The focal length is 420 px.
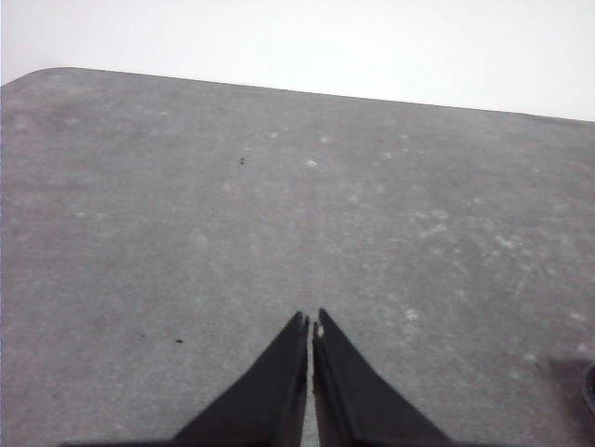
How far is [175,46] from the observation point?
661 mm

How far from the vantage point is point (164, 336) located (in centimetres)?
25.6

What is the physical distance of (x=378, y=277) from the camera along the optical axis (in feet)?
1.058

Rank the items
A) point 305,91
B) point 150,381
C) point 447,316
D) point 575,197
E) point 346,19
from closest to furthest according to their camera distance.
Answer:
1. point 150,381
2. point 447,316
3. point 575,197
4. point 346,19
5. point 305,91

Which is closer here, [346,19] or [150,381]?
[150,381]

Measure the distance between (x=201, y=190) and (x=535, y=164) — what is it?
0.419 meters

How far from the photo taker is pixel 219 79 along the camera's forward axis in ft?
2.265

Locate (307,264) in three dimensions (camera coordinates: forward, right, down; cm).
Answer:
(32.8, -0.2, 3.2)

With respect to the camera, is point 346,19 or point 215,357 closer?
point 215,357

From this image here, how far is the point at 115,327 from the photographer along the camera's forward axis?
25.8cm

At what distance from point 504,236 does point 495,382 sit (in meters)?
0.177

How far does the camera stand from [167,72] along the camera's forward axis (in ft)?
2.240

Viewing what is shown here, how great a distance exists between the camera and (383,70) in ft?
2.248

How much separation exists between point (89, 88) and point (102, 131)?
0.545 ft

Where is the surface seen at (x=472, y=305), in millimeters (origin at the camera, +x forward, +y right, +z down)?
(307, 118, 60)

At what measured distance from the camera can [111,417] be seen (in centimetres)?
21.1

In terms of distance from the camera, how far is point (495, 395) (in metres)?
0.245

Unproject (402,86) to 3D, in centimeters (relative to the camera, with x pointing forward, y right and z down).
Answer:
(70.0, 15.3, -22.6)

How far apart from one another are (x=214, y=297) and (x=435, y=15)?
1.858ft

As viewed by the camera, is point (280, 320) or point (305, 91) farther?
point (305, 91)

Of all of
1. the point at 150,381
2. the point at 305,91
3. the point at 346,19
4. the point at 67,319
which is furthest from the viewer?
the point at 305,91

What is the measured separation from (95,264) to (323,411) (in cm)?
25.9

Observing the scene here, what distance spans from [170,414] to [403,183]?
1.090ft
